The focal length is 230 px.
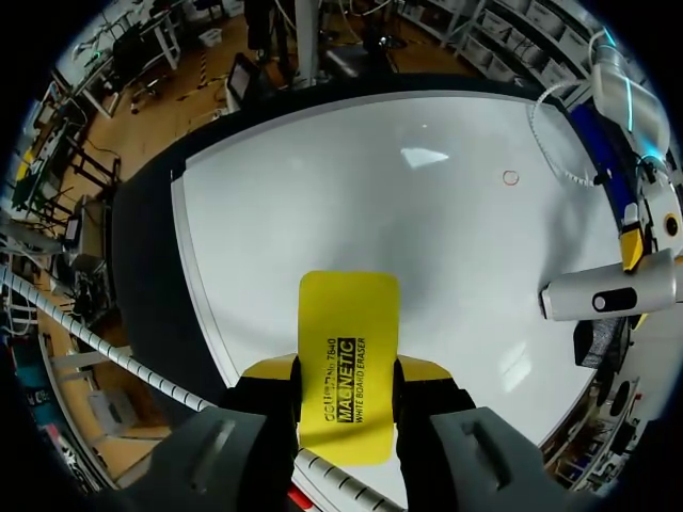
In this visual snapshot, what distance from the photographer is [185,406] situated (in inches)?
5.88

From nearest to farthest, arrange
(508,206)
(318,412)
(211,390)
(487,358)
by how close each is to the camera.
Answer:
(318,412)
(211,390)
(487,358)
(508,206)

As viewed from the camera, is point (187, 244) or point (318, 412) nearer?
point (318, 412)

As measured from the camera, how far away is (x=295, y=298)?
17.7 cm

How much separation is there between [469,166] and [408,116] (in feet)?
0.302

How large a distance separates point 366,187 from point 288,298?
119 millimetres

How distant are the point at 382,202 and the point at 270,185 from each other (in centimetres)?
10.4

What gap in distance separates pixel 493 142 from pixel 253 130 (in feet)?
0.998

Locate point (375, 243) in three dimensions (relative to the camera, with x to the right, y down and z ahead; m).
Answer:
(0.024, -0.015, 0.190)

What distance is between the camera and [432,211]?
200 mm

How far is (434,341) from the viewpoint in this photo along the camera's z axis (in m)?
0.180

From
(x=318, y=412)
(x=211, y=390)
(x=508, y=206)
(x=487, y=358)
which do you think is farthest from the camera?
(x=508, y=206)

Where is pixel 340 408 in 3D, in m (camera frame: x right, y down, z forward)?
(-0.003, 0.065, 0.084)

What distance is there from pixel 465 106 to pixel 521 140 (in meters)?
0.110

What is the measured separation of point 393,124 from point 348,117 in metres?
0.050

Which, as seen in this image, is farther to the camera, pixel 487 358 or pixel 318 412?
pixel 487 358

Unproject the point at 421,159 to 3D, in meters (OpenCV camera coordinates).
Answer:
(0.077, -0.106, 0.209)

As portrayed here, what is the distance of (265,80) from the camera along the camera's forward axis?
676 mm

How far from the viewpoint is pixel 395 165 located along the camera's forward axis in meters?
0.205

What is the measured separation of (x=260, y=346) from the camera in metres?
0.168

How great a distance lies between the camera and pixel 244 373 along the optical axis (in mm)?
75

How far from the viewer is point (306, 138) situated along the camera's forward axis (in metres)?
0.203

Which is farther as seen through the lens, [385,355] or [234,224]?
[234,224]
